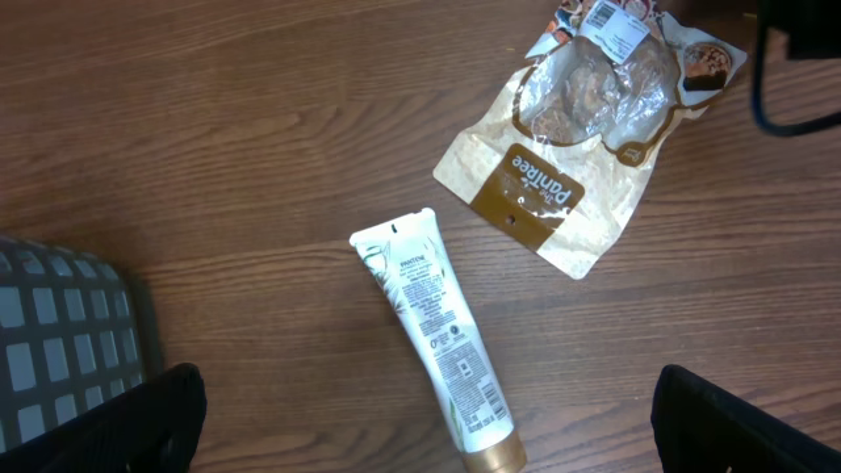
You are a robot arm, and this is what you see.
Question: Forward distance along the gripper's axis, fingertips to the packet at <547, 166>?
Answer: 0.274 m

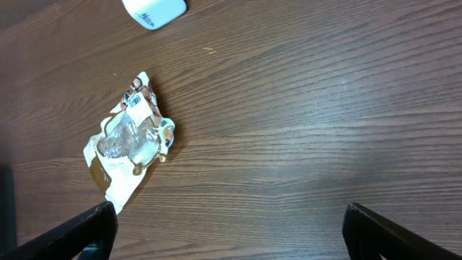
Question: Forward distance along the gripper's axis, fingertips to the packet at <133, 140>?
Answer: 0.280 m

